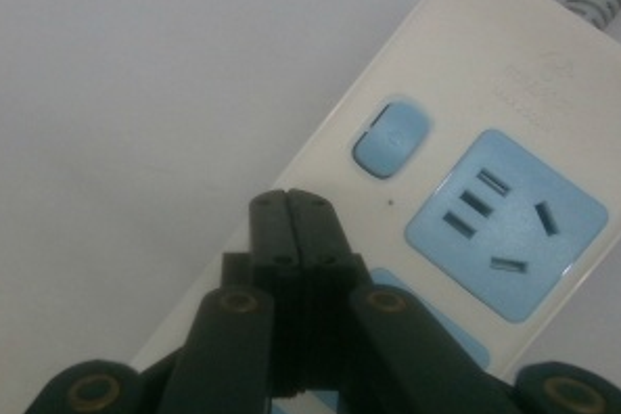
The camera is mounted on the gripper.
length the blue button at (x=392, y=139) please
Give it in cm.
Estimated 2.0 cm.

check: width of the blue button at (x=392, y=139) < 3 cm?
Yep

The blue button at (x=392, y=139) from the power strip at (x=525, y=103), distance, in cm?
Best guess: 3.3 cm.

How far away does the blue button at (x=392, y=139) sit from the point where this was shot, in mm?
111 mm, roughly.

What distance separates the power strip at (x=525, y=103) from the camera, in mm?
The depth is 108 mm.

